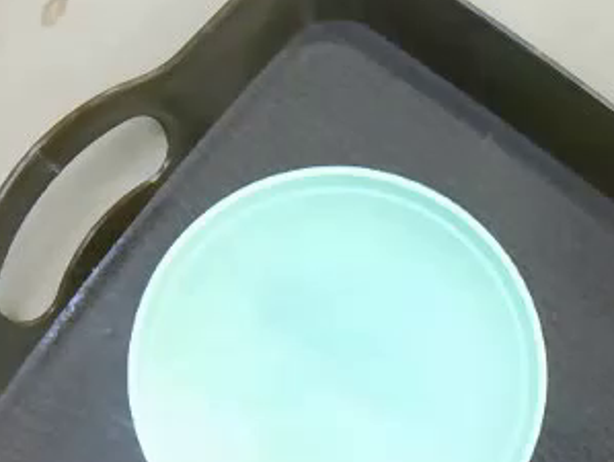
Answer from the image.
The real-world distance between the point at x=224, y=116 and the point at x=493, y=103 is approximately 10.0 centimetres.
Judging by eye, the point at x=493, y=103 is 27.1 centimetres from the camera.
The camera's distance to the point at x=442, y=77 comes out to 27.7 centimetres.
